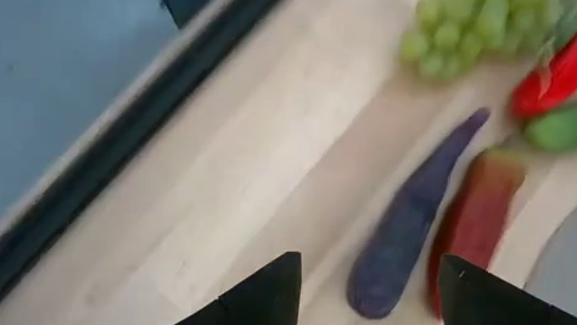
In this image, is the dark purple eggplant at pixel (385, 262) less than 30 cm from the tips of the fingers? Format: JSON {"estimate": true}
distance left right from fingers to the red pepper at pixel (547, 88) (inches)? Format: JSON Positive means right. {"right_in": 5.5}
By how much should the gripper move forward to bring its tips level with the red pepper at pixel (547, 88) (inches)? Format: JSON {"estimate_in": 7.6}
